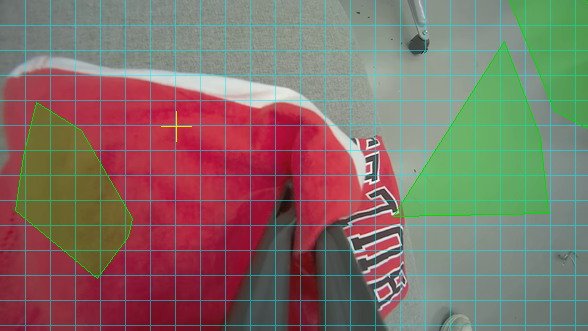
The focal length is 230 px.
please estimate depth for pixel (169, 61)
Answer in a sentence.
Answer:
The z-distance from the camera to pixel (169, 61) is 6.5 inches.
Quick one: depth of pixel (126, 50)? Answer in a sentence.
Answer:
Pixel (126, 50) sits 6.1 inches from the camera.
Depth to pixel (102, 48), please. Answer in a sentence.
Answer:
Pixel (102, 48) appears at a camera distance of 5.9 inches.
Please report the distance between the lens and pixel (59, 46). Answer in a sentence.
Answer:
From the lens, pixel (59, 46) is about 5.5 inches away.
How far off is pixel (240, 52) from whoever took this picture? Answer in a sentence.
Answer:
Pixel (240, 52) sits 7.4 inches from the camera.
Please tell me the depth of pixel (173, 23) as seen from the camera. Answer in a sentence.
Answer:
Pixel (173, 23) sits 6.7 inches from the camera.
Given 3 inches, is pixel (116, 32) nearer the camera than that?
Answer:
nope
